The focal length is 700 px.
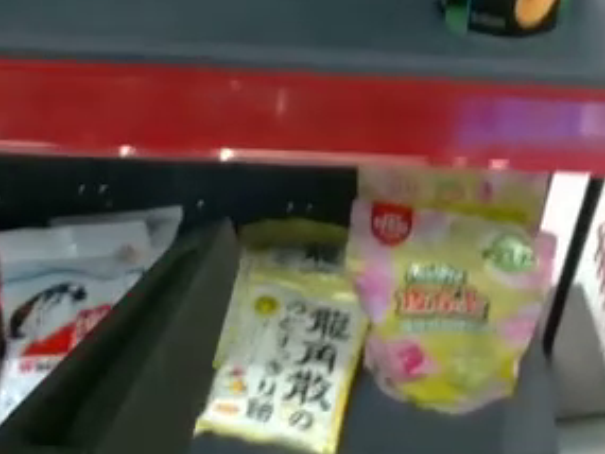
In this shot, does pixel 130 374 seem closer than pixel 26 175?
Yes

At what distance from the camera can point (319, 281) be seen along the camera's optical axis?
2.406 feet

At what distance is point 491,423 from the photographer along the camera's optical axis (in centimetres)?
63.2

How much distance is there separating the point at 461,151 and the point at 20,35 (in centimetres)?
20.4

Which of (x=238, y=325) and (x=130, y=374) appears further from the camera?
(x=238, y=325)

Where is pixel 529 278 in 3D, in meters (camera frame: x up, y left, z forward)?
(-0.042, -0.183, 0.538)

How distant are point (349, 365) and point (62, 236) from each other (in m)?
0.317

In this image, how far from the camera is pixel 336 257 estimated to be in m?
0.768

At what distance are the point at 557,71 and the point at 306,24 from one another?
0.121m

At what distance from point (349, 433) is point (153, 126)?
402mm

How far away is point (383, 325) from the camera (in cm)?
60.8

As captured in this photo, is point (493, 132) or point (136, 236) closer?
point (493, 132)

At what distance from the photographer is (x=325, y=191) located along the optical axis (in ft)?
2.568

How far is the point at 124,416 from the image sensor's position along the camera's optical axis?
0.289 ft

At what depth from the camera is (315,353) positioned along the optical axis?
2.226 ft

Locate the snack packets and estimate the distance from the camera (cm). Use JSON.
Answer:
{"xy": [281, 342], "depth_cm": 68.6}

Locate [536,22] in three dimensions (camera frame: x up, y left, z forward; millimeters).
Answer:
(97, -109, 317)

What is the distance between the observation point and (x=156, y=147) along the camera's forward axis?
34.0 centimetres
